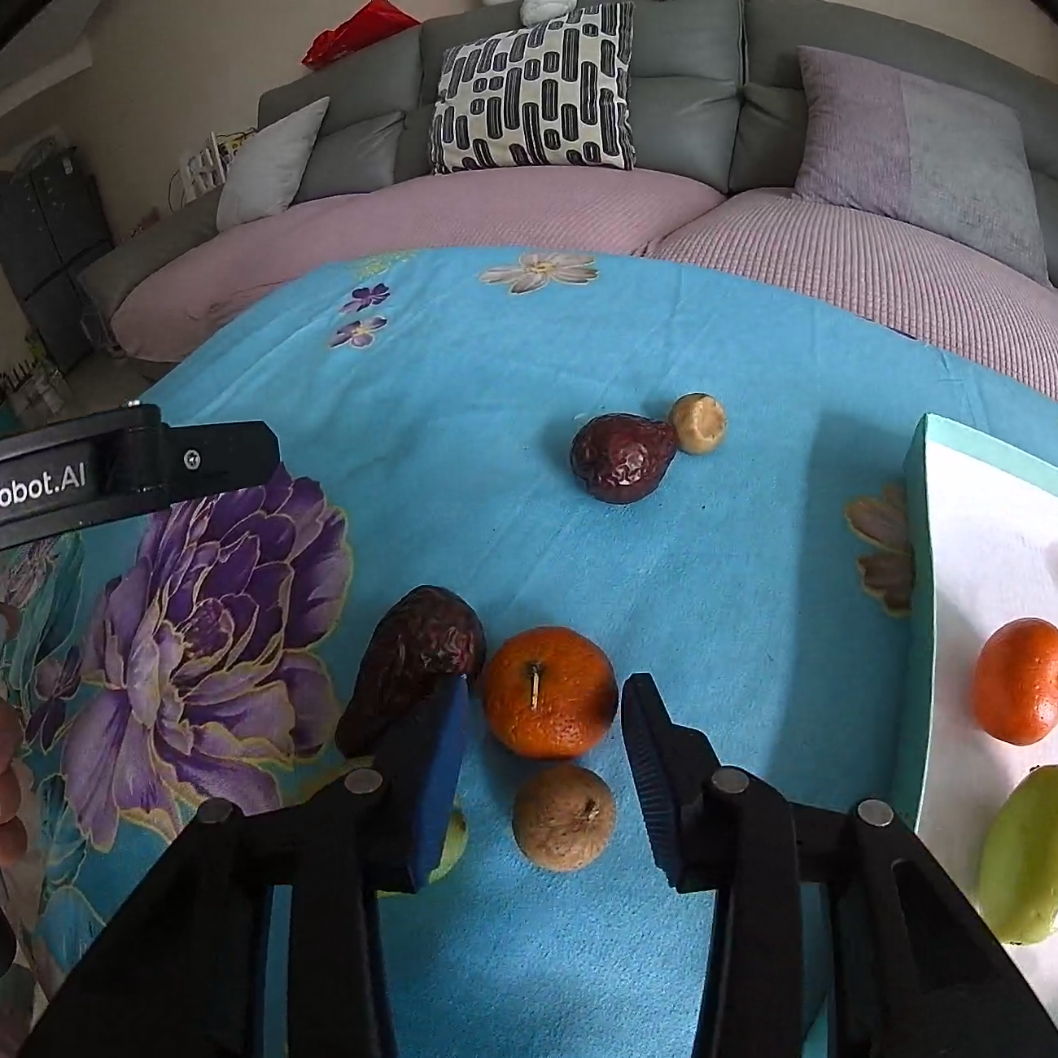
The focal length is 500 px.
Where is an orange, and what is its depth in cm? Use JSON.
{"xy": [548, 684], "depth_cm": 11.6}
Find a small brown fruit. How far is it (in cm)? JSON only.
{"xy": [562, 820], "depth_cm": 10.1}
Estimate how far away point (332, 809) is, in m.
0.068
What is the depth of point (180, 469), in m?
0.095
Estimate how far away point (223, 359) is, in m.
0.313
